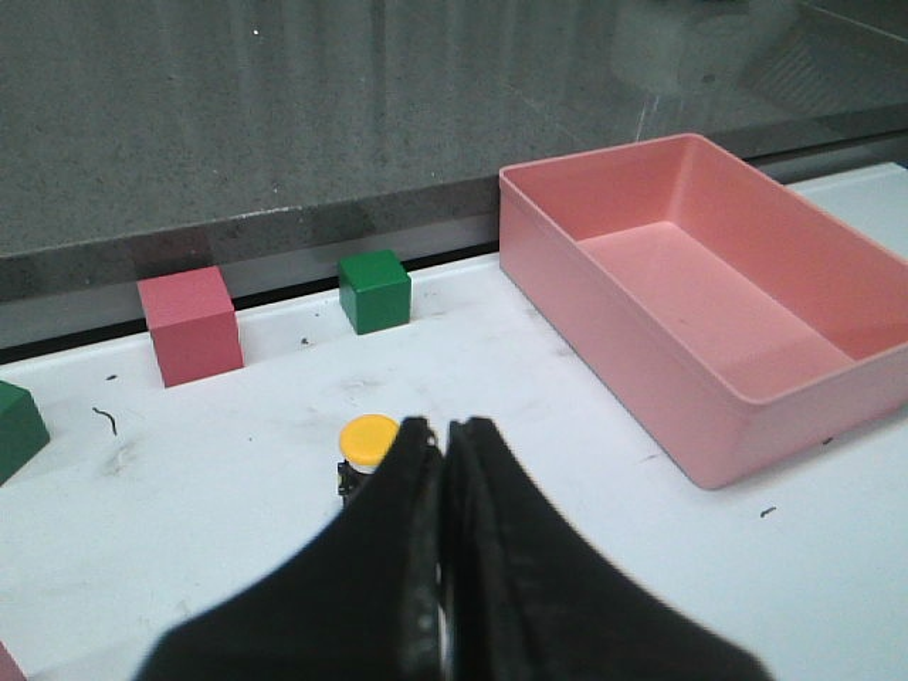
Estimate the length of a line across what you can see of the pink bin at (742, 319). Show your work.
True size ≈ 31.9 cm
Edge pixels: (599, 150), (849, 426)
Size in pixels = √((849 - 599)² + (426 - 150)²) = 372 px
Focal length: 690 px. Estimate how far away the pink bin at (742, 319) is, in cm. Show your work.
Depth = focal length · true size / size in pixels = 690 · 31.9 / 372 = 59.2 cm
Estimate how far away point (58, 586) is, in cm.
40.8
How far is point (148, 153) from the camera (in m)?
0.619
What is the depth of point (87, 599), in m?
0.403
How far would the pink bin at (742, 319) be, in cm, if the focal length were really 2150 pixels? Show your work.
Depth = focal length · true size / size in pixels = 2150 · 31.9 / 372 = 184.4 cm
